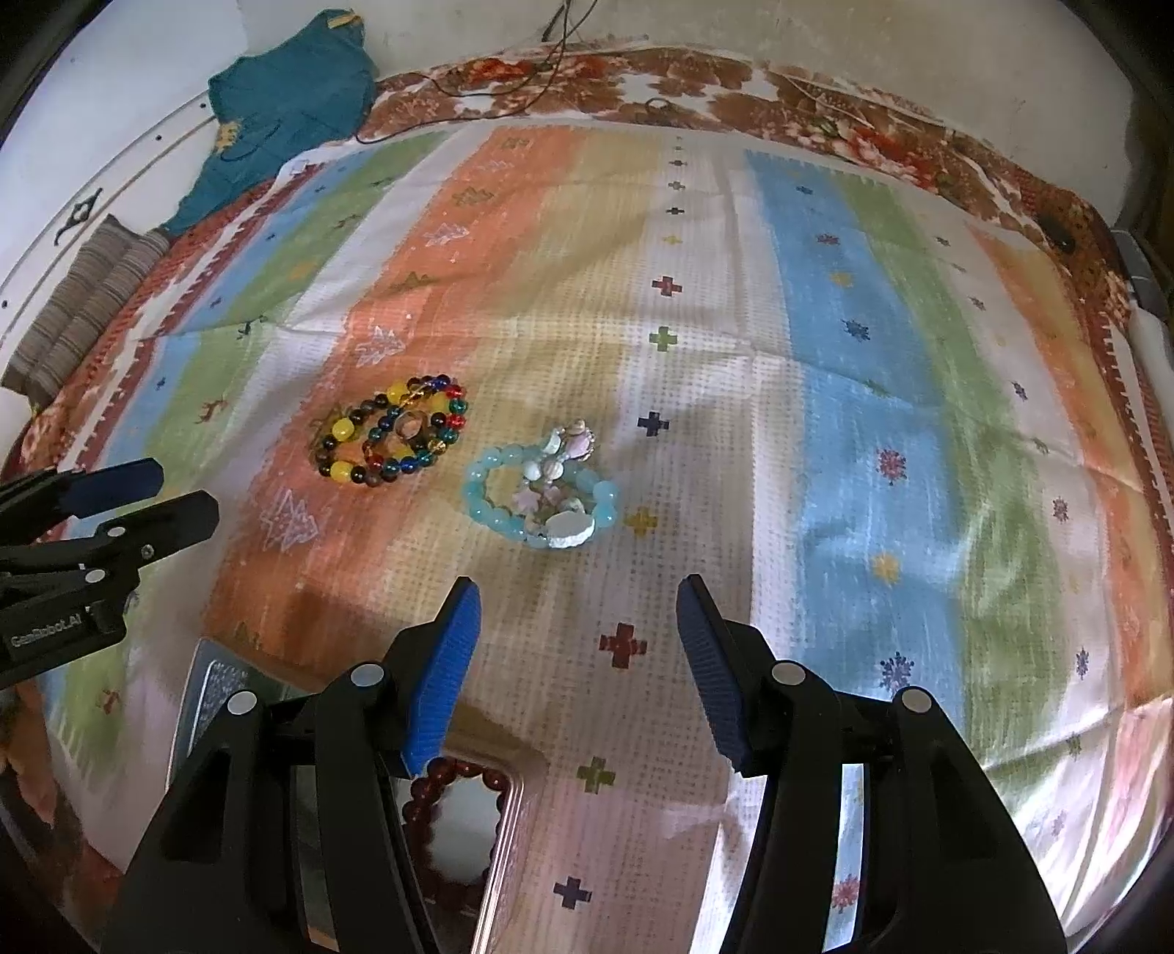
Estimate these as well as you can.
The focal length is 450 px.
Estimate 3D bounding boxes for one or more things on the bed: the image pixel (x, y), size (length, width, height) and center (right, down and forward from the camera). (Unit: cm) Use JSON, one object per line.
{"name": "multicolored bead bracelet", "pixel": [559, 502], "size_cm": [7.3, 6.5, 1.6], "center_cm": [-2.4, 0.6, 21.0]}

